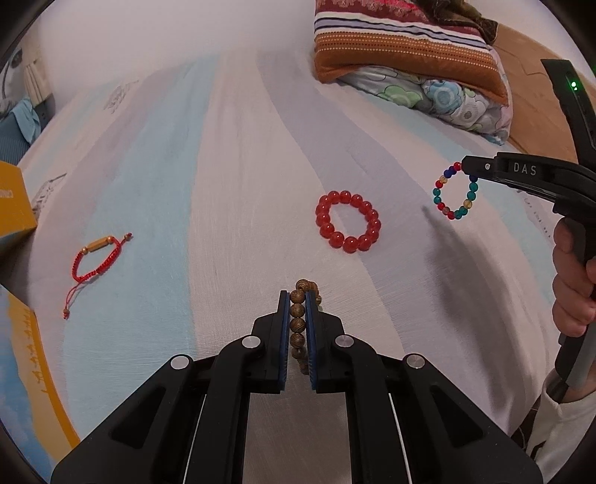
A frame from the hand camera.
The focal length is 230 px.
[INFO] less depth (point 301,70 vs point 348,328): Point 348,328
[INFO] point 460,261 distance from viewpoint: 21 centimetres
[INFO] nearer item, point 361,362 vs point 449,142: Point 361,362
[INFO] camera range to point 255,313: 16 centimetres
[INFO] point 156,266 range from camera: 18 centimetres
